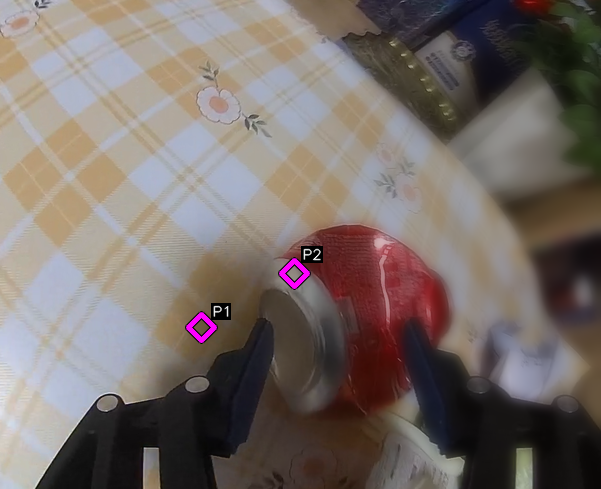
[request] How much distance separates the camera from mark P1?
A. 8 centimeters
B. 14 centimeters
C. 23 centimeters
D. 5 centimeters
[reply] B
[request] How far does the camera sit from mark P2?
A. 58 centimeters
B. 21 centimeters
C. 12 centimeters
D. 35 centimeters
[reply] C
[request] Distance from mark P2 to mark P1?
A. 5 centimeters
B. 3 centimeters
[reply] A
